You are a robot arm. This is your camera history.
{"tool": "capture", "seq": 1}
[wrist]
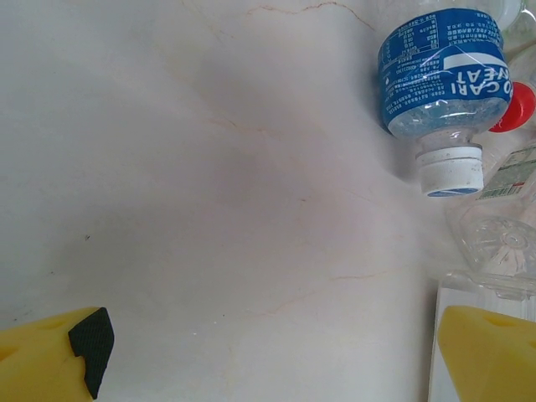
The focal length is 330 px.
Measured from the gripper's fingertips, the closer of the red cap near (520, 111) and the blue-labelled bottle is the blue-labelled bottle.
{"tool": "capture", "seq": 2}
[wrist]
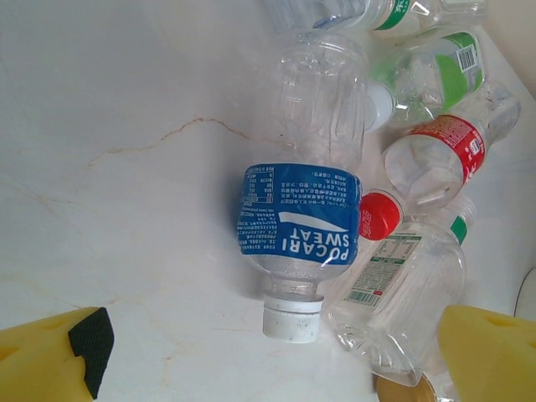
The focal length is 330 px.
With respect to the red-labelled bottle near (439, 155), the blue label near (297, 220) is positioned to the left in the frame.
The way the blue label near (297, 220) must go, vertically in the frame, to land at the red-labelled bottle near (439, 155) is up.
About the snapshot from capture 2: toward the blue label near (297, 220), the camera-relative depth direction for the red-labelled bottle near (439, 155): closer
